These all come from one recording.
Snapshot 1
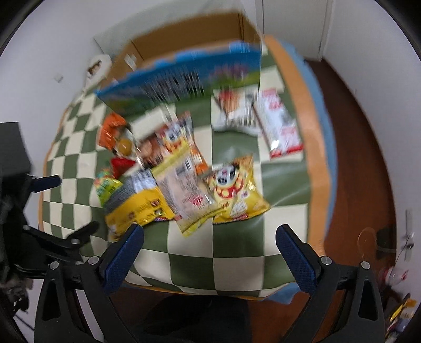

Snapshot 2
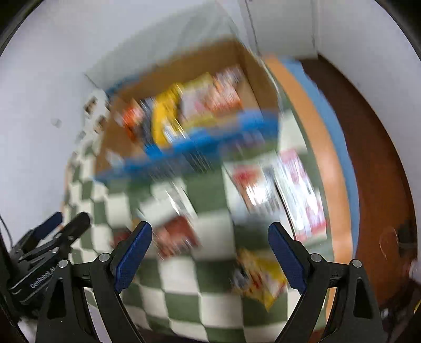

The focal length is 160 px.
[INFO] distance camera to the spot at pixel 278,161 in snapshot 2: 244 mm
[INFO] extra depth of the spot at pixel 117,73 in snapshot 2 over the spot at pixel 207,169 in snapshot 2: 962 mm
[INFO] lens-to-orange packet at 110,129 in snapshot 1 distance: 290 mm
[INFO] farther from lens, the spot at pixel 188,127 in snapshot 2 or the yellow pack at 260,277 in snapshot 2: the spot at pixel 188,127 in snapshot 2
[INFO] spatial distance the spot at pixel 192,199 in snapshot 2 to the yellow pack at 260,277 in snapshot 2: 179 mm
